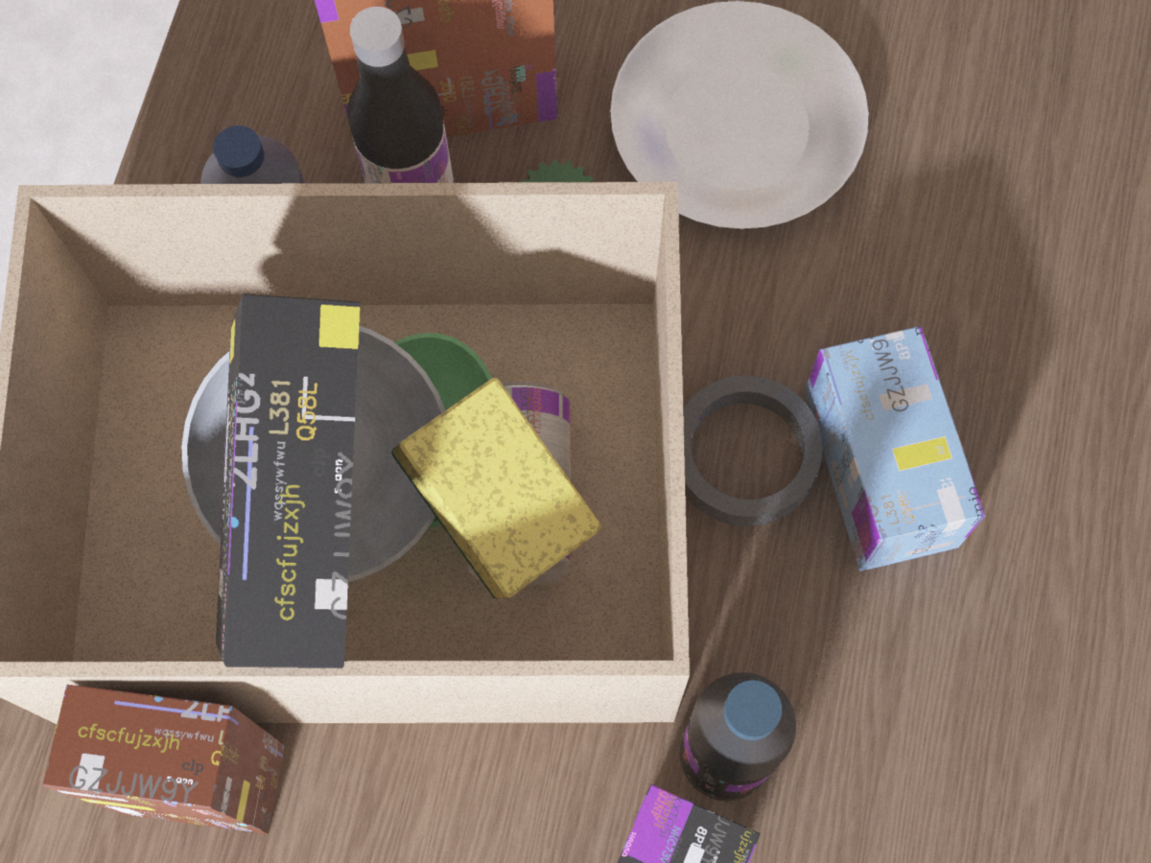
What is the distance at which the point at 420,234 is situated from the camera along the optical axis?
102.6cm

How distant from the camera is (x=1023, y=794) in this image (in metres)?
1.024

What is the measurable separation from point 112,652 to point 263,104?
415mm

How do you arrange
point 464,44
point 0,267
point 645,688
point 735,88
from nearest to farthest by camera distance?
point 645,688 < point 464,44 < point 735,88 < point 0,267

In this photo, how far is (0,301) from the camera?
203.5 cm

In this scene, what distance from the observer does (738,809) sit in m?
1.023

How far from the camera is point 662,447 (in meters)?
1.011

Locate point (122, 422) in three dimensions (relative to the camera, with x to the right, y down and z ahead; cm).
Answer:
(-31.1, -0.6, 110.6)

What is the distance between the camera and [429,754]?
1.035 metres

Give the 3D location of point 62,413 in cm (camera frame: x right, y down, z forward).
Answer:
(-32.9, -1.1, 103.5)

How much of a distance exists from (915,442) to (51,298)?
1.809ft

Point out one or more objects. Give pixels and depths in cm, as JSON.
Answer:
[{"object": "sponge", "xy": [496, 490], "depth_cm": 95.5}, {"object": "bottle", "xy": [394, 107], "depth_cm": 99.3}]

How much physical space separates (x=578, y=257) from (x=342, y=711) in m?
0.329

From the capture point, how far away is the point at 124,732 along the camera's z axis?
0.879 metres

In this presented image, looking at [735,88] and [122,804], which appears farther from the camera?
[735,88]

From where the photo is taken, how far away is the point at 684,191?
114.9cm

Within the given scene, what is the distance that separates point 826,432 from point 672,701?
22.4 centimetres

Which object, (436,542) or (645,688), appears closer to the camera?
(645,688)
